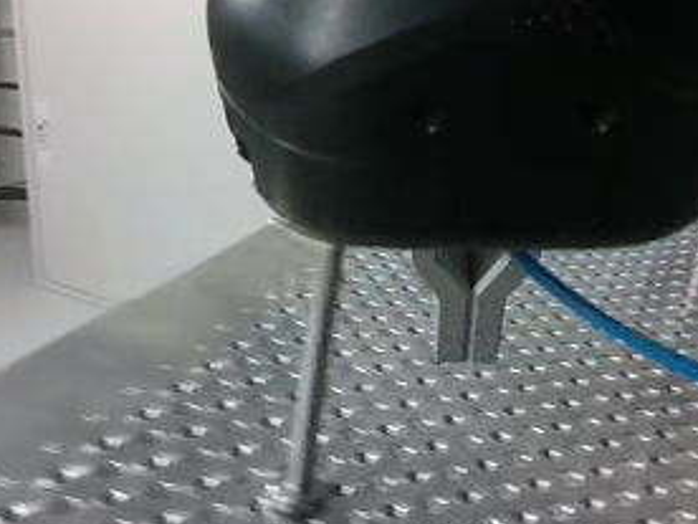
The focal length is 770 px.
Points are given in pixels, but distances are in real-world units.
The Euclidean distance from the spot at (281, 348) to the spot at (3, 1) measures 69.0 in.
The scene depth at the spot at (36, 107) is 62.4 in.
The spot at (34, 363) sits 12.3 in from the camera.
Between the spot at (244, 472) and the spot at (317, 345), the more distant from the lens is the spot at (244, 472).
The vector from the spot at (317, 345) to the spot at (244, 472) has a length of 2.6 in.
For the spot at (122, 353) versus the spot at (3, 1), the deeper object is the spot at (3, 1).
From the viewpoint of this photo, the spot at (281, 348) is 13.4 in away.
